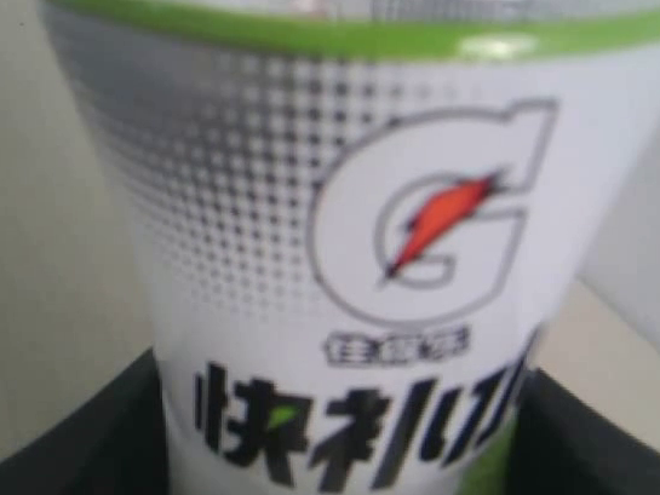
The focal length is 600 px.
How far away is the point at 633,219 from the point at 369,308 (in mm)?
288

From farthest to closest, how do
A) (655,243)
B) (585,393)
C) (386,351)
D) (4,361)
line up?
(655,243)
(585,393)
(4,361)
(386,351)

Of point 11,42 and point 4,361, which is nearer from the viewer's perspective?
point 4,361

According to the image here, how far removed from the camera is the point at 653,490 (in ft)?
0.230

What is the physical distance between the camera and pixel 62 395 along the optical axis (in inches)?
6.72

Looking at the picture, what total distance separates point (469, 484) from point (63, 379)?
0.428 ft

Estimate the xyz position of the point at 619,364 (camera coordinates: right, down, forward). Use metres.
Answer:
(0.137, 0.056, 0.290)

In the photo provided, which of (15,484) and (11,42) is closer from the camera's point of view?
(15,484)

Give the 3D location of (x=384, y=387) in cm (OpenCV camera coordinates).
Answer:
(0.6, 1.6, 6.8)

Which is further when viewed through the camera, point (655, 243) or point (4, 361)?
point (655, 243)

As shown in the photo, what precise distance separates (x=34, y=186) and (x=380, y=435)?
0.196m

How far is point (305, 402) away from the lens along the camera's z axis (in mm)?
68

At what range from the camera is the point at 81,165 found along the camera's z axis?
9.51 inches

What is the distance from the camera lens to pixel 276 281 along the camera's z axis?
61mm

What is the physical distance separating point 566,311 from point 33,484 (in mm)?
282

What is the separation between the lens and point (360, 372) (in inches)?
2.60

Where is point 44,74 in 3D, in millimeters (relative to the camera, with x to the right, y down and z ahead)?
(-133, -81, 276)

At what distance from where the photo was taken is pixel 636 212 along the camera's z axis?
0.305 metres

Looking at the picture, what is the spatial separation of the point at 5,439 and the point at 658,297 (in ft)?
0.955

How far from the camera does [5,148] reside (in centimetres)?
23.2

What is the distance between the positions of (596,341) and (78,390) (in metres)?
0.237

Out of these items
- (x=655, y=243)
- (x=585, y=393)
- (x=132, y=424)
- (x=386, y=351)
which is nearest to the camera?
(x=386, y=351)

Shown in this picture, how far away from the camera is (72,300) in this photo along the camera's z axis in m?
0.194
